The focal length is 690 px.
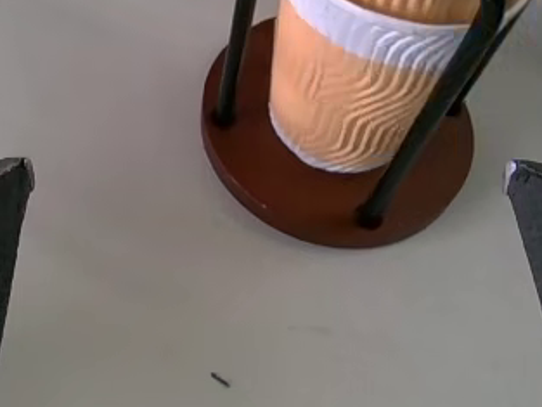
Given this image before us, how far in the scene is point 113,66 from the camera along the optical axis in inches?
10.34

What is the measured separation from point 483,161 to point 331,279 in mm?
80

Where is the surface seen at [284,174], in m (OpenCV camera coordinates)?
(0.004, -0.011, 0.244)

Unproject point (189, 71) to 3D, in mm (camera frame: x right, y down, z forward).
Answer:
(-32, -52, 268)

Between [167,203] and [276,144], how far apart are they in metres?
0.045

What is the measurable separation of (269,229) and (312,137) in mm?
37

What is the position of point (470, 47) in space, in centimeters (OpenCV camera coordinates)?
(4.8, -3.8, 16.7)

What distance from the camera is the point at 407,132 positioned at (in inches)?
8.05

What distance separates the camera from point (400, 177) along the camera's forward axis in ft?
0.717

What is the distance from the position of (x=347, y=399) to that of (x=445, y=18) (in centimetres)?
11.8

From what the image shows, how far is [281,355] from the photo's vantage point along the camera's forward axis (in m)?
0.223

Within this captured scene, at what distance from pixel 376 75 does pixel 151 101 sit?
0.102 m

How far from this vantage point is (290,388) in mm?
218

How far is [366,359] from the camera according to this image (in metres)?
0.227

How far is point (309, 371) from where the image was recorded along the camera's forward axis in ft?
0.728

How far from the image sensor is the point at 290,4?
7.38 inches

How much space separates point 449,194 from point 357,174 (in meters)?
0.034

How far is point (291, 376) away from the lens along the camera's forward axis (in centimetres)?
22.0
